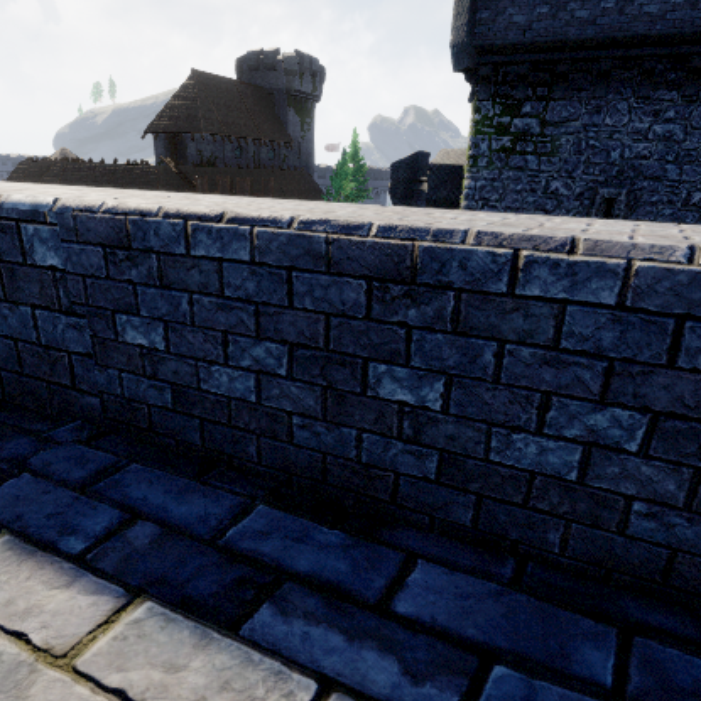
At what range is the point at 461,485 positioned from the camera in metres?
1.76

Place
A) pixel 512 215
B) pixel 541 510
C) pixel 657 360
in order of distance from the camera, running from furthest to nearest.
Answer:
pixel 512 215
pixel 541 510
pixel 657 360

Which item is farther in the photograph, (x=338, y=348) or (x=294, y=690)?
(x=338, y=348)

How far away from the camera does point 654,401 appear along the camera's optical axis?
4.75 ft

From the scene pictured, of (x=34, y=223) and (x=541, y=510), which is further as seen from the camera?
(x=34, y=223)

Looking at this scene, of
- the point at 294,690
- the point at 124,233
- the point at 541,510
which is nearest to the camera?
the point at 294,690

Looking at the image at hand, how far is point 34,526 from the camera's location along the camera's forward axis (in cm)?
180

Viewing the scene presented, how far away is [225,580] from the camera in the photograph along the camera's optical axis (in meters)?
1.61

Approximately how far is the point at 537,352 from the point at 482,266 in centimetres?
29

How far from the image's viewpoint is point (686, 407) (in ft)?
4.65

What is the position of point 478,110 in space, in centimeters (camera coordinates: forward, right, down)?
(1631, 366, -677)

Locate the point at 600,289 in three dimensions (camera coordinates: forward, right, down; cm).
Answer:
(144, 65, -15)

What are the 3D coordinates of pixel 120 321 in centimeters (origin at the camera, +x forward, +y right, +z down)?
(227, -96, -11)

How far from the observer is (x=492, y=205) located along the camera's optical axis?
1664 centimetres

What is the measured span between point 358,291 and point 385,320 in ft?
0.42

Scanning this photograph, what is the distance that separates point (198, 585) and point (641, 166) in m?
16.4

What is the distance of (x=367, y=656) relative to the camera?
1.35m

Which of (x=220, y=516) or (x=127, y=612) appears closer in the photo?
(x=127, y=612)

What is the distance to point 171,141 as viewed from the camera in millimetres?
52920

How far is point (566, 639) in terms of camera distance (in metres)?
1.42

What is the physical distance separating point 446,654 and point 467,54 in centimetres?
1679

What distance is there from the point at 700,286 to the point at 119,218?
76.0 inches

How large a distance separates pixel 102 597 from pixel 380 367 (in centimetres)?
110
